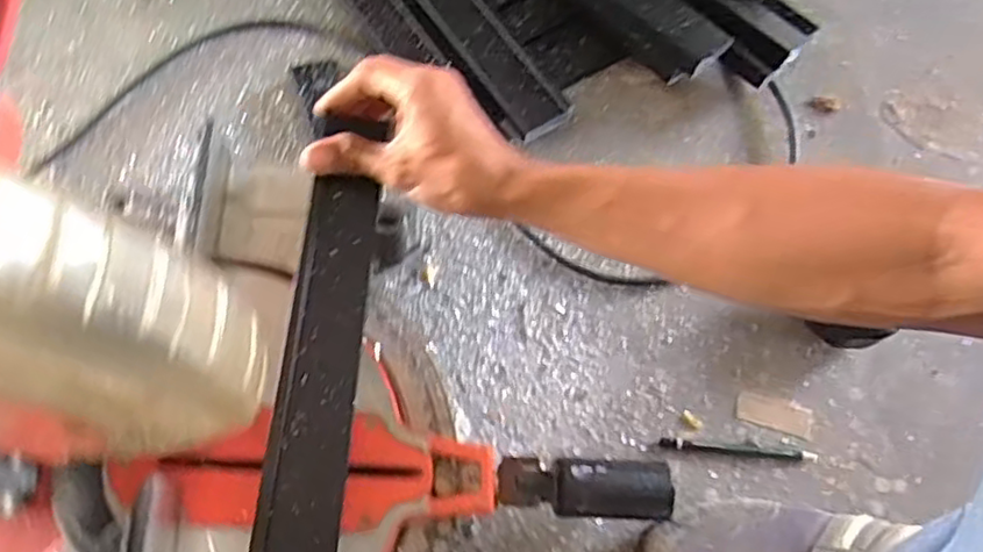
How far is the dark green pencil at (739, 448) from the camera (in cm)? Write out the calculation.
Opposite edges: (654, 443), (805, 454)
Physical span parallel to the image plane: about 11.1 cm
Span in the image = sqrt((805 - 654)^2 + (454 - 443)^2) = 151 px
Focal length: about 760 px
Distance = focal length * physical span / span in the image = 760 * 11.1 / 151 = 55.9 cm
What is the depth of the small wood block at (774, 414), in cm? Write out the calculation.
Opposite edges: (735, 407), (814, 424)
Physical span parallel to the image plane: about 6.0 cm
Span in the image = sqrt((814 - 735)^2 + (424 - 407)^2) = 81 px
Distance = focal length * physical span / span in the image = 760 * 6.0 / 81 = 56.3 cm
